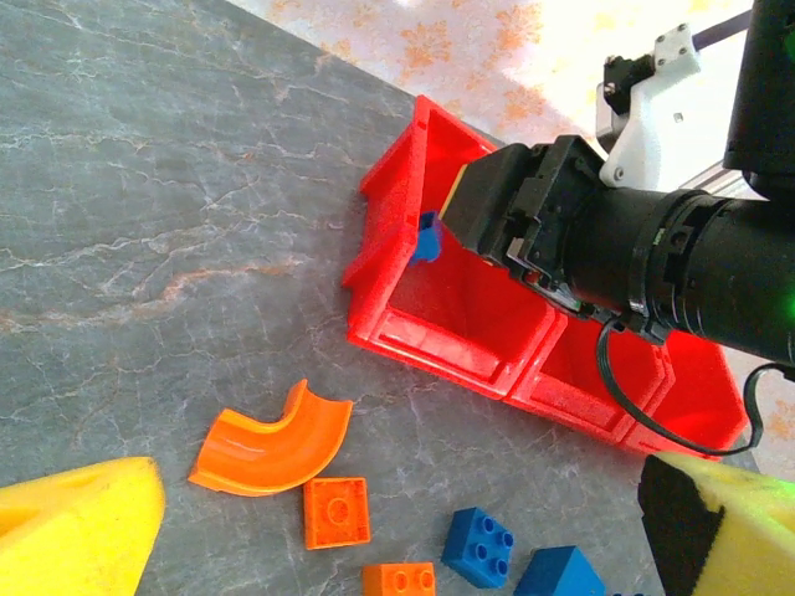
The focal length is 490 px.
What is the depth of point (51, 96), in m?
0.271
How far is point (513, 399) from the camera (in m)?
0.327
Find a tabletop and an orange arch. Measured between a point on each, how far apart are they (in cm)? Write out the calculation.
Tabletop: pixel (150, 224), depth ~ 27.0 cm
Orange arch: pixel (275, 440), depth ~ 24.2 cm
Gap across the image ~ 13.5 cm
Depth gap = 27.0 - 24.2 = 2.8 cm
Distance = sqrt(gap across the image**2 + depth gap**2) = sqrt(13.5**2 + 2.8**2) = 13.8 cm
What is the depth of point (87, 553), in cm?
7.6
